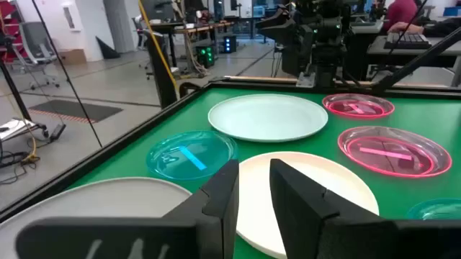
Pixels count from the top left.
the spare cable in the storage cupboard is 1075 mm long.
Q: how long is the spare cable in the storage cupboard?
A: the spare cable is 1075 mm long.
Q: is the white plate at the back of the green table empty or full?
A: it's empty
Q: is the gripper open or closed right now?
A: it's a bit open, with a gap between the fingers.
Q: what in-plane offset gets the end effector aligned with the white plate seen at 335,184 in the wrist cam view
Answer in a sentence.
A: The lateral and vertical move bringing the gripper in line with the white plate seen at 335,184 is 13.1 cm to the right and 12.1 cm down.
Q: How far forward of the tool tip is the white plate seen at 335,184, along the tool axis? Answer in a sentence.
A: Only counting the approach direction, the white plate seen at 335,184 is forward of the fingertip plane by 18.0 cm.
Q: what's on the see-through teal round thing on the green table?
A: there's a light blue strip on it.
